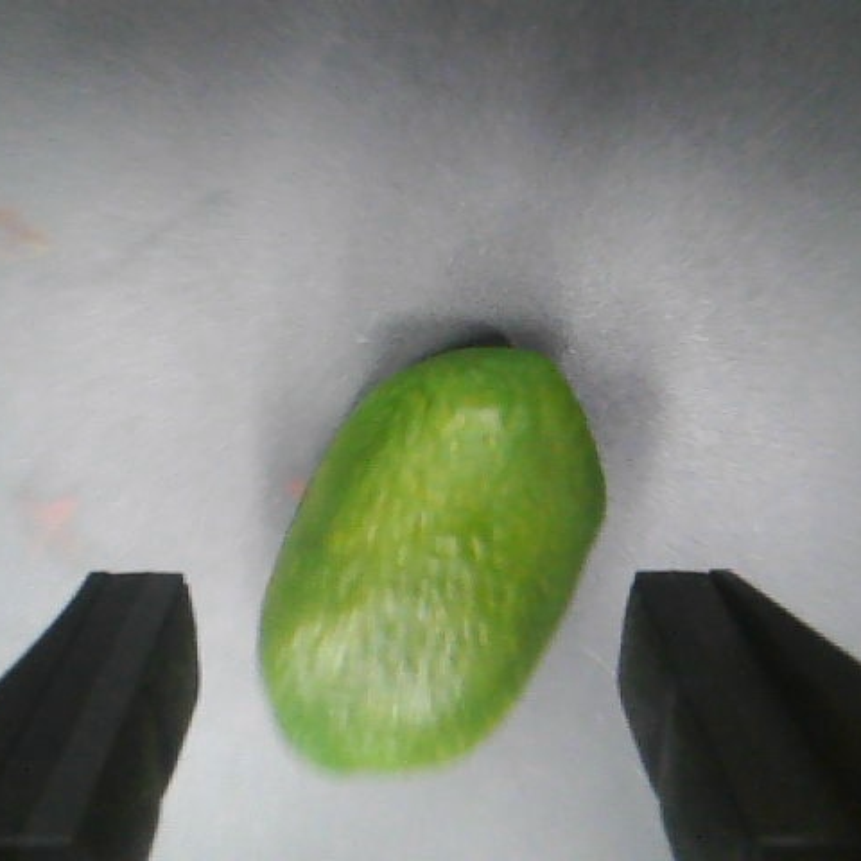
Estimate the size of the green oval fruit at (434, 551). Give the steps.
Real size ≈ 8.1 cm
Edges: (327, 766), (534, 352)
Size in pixels = sqrt((534 - 327)^2 + (766 - 352)^2) = 463 px
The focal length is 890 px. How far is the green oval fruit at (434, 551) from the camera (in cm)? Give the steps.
Depth = focal length * real size / size in pixels = 890 * 8.1 / 463 = 15.6 cm
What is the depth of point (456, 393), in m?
0.149
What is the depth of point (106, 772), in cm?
8.2
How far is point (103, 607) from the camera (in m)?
0.103
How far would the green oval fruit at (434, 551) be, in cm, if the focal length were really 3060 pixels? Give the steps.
Depth = focal length * real size / size in pixels = 3060 * 8.1 / 463 = 53.5 cm
